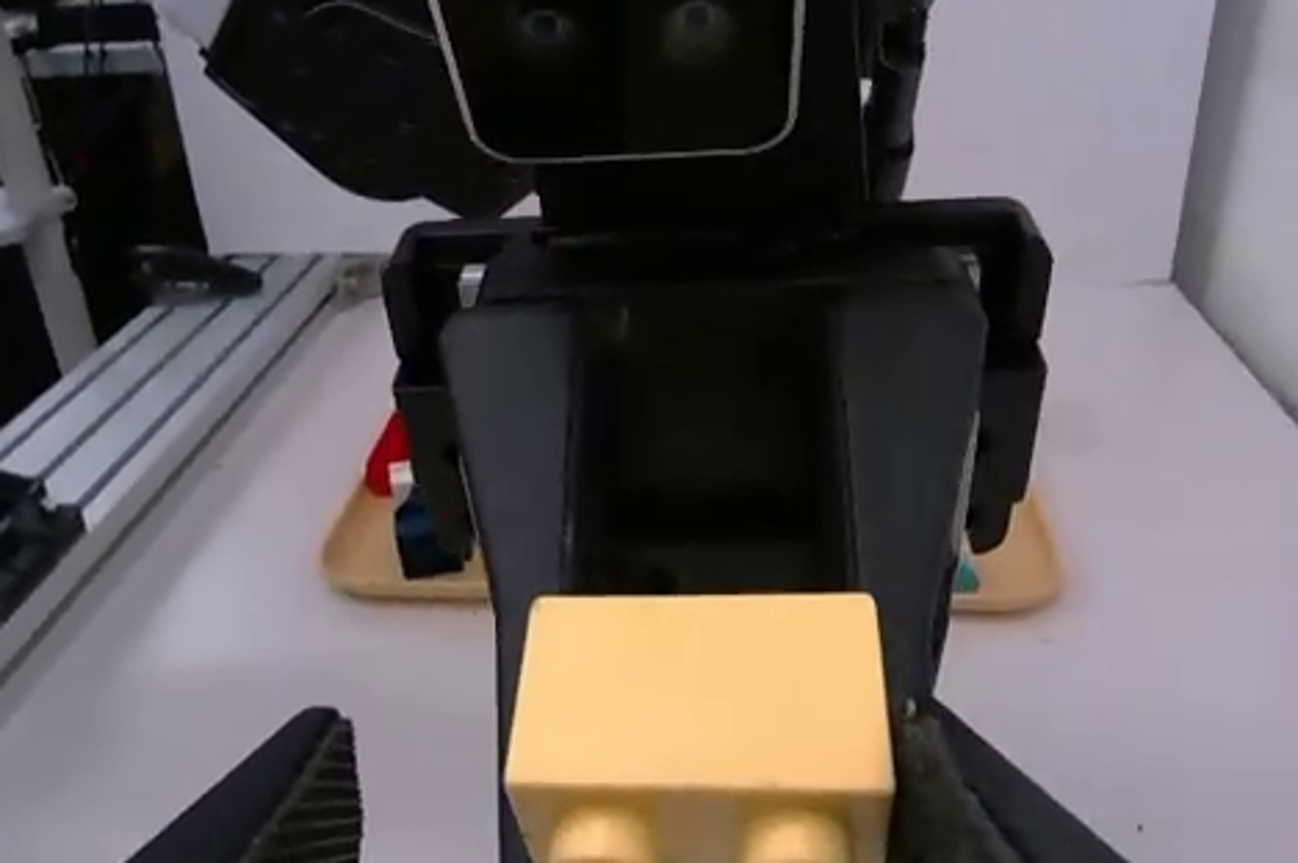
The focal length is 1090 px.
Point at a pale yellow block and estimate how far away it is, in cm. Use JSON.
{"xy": [701, 773], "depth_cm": 8.6}
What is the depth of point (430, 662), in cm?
51.1
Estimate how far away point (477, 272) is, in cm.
17.2
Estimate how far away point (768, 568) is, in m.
0.170
